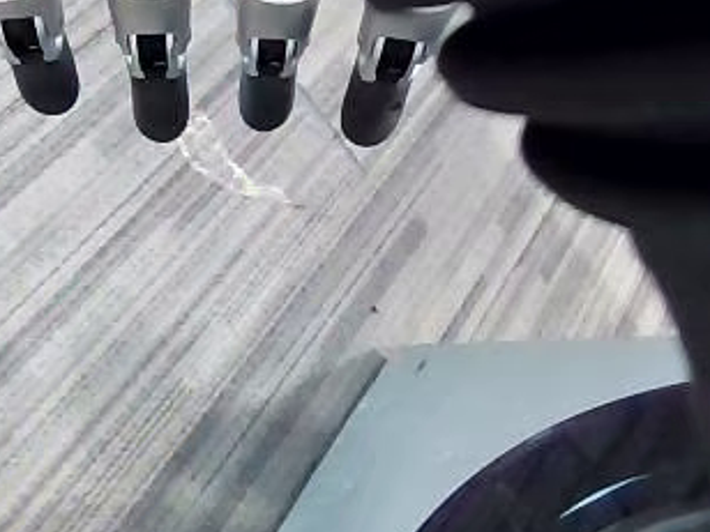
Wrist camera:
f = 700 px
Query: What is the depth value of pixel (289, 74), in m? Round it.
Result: 0.16
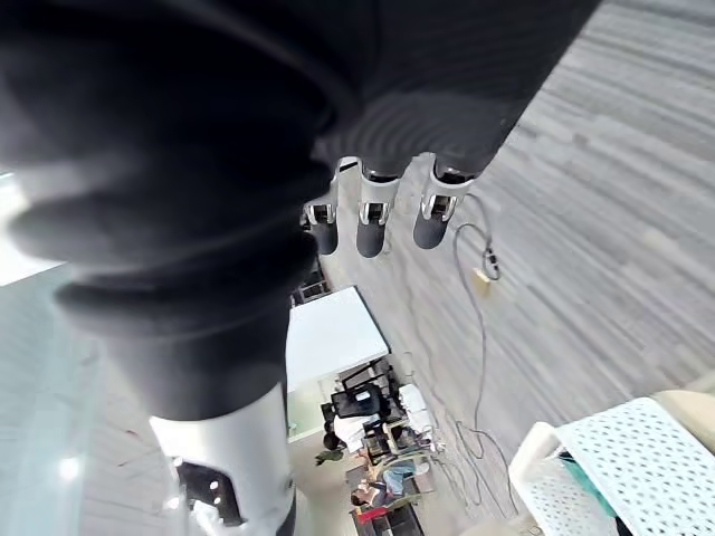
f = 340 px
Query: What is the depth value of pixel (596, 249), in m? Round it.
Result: 0.90
